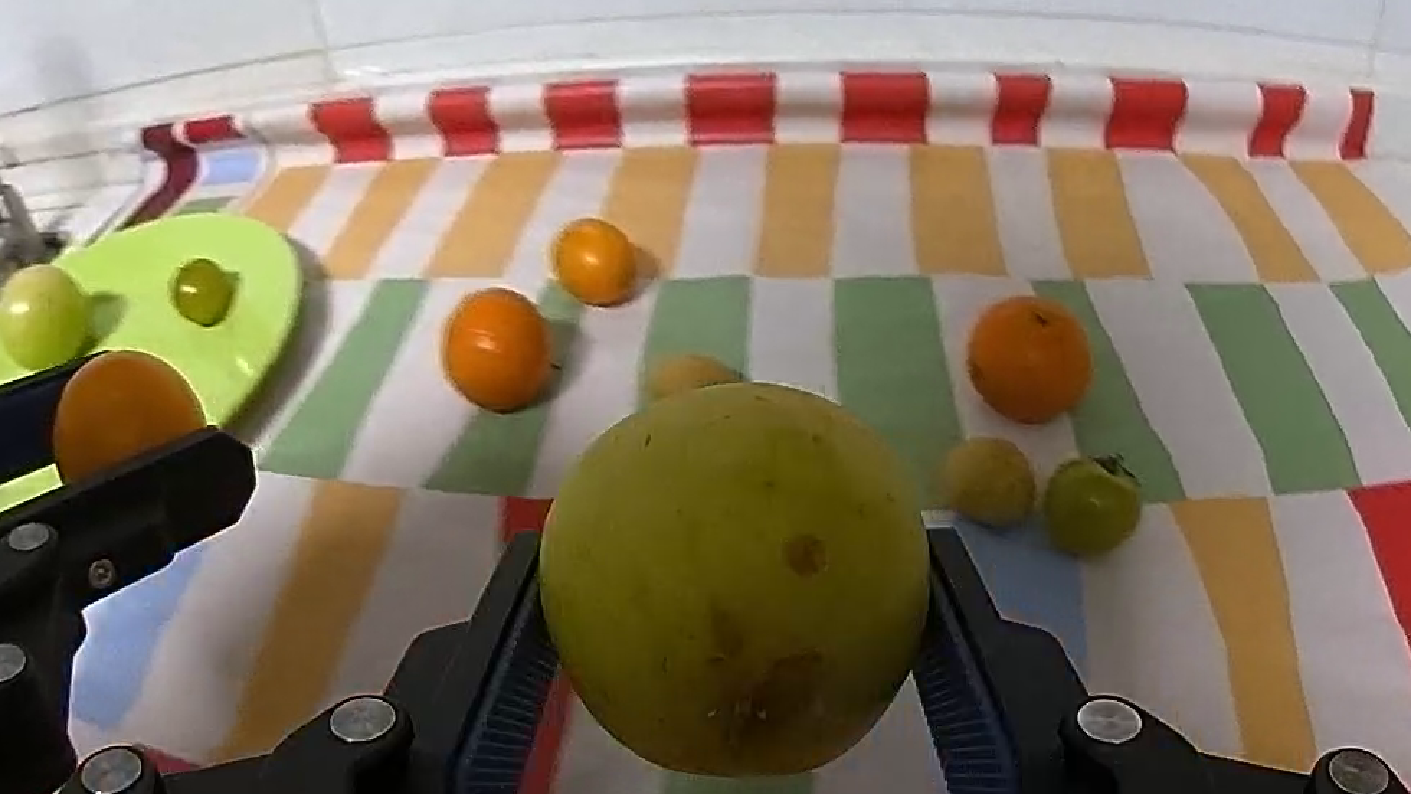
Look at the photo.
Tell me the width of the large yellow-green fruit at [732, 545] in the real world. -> about 0.044 metres
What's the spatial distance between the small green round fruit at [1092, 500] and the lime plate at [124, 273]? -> about 0.436 metres
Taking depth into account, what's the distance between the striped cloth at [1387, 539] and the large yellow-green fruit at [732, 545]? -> about 0.254 metres
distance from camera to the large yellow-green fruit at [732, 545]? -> about 0.087 metres
